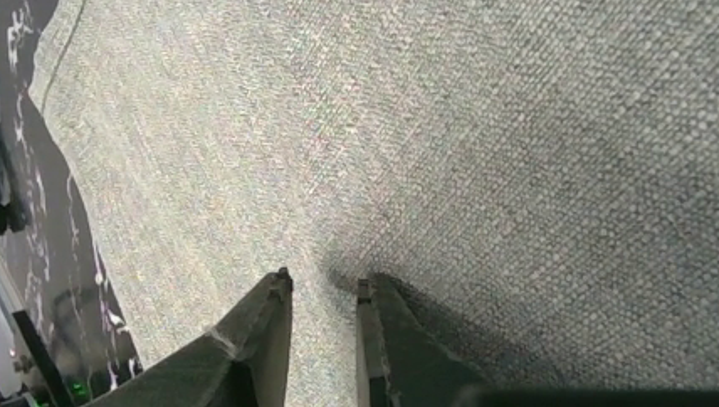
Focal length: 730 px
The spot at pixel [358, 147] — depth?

roughly 14.3 centimetres

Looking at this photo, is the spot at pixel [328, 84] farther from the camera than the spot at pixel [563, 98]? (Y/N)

Y

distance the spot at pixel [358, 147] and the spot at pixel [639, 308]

roughly 6.3 centimetres

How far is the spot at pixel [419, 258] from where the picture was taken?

roughly 13.6 centimetres

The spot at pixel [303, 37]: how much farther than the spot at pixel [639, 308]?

roughly 5.1 centimetres

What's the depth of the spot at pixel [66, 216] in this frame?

roughly 35.9 centimetres

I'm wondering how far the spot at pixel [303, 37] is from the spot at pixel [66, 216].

roughly 25.1 centimetres

